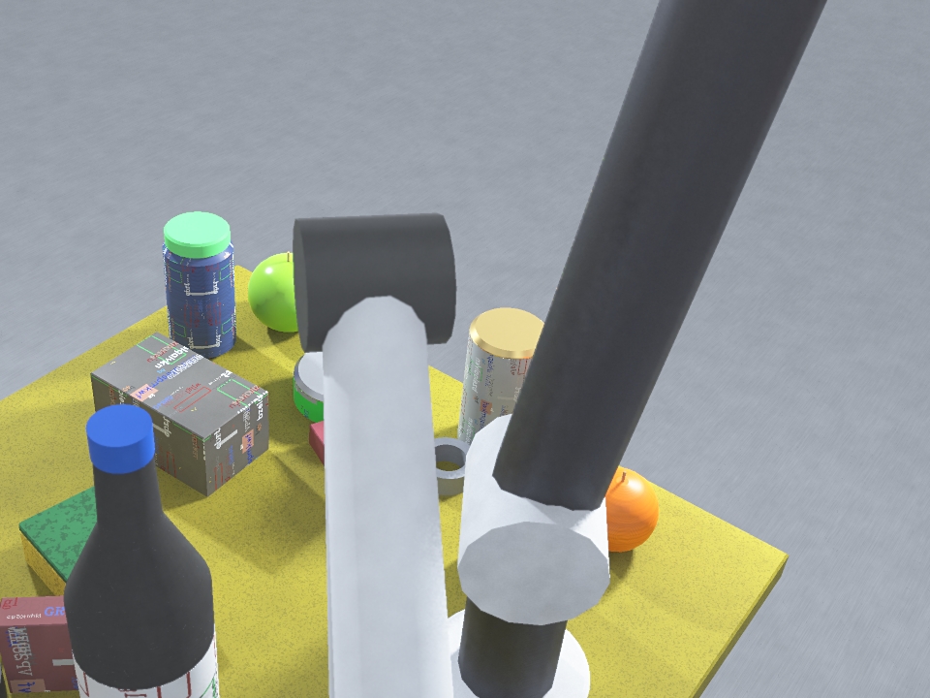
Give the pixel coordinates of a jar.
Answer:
(200, 283)

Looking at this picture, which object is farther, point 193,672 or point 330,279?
point 193,672

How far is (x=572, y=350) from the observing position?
0.588 metres

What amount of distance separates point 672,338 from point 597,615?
34.5cm

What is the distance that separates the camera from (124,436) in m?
0.542

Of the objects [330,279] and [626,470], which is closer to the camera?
[330,279]

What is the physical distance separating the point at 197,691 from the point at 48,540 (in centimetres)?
24.7

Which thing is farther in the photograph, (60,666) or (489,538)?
(60,666)

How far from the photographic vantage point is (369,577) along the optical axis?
415 millimetres

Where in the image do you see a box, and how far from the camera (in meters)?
(188, 410), 0.913 meters

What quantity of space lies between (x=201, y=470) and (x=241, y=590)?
0.354ft

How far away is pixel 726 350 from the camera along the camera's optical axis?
2354 millimetres

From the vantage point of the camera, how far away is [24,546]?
2.774ft

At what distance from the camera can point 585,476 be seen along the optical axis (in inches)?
24.87

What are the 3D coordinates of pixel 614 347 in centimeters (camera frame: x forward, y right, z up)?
(57.6, 7.4, 0.1)

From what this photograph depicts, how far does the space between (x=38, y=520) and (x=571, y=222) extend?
1.977 meters

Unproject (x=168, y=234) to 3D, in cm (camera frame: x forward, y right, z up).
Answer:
(99.4, -25.3, 9.8)

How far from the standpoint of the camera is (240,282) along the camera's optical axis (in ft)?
3.823

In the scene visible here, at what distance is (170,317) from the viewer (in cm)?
104.4
